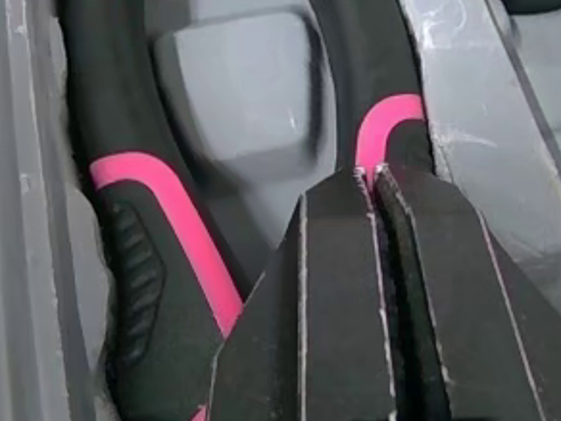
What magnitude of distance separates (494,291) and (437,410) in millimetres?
14

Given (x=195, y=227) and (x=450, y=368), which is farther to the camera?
(x=195, y=227)

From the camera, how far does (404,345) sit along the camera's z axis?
0.07m

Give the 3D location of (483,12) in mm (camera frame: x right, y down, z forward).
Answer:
(32, -31, 116)

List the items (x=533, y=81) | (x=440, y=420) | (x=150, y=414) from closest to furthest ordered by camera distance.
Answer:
(x=440, y=420), (x=150, y=414), (x=533, y=81)

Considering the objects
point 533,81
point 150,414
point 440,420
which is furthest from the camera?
point 533,81

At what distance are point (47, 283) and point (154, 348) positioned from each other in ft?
0.05

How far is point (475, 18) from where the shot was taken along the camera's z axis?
0.12 metres

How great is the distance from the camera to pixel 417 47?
0.373 ft

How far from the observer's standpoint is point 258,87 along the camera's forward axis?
0.12 m

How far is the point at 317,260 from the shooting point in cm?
7.4

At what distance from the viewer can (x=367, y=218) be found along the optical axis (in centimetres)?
8.4

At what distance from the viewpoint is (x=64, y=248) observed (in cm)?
9.9

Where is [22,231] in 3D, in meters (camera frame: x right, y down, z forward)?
(-0.034, 0.003, 0.100)

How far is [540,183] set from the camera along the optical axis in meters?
0.11

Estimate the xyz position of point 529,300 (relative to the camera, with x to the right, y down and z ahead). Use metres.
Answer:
(0.022, 0.008, 0.067)

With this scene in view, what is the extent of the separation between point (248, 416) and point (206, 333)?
38 mm

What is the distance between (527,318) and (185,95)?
0.222ft

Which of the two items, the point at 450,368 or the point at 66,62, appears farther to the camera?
the point at 66,62

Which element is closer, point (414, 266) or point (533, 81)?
point (414, 266)

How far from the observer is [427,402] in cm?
6.0

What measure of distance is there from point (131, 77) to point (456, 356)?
7.0cm

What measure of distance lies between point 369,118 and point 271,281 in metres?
0.04
